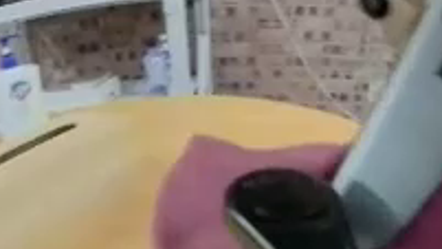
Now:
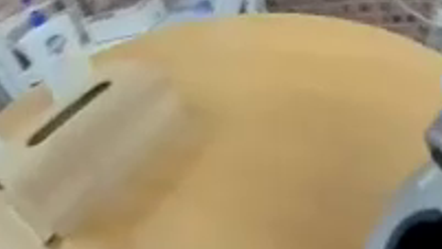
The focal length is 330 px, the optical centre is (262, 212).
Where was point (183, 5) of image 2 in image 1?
[137, 90]
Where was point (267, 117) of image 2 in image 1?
hidden
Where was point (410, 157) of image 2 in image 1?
hidden
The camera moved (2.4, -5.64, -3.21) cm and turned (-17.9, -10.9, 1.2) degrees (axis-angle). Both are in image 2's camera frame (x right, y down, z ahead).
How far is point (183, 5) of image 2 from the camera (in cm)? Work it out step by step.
Same point in image 1: (137, 90)
Lens distortion: too large to triangulate
Estimated depth ≈ 118.9 cm
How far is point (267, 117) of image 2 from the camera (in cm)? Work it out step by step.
Same point in image 1: hidden, so can't triangulate
Estimated depth ≈ 41.6 cm
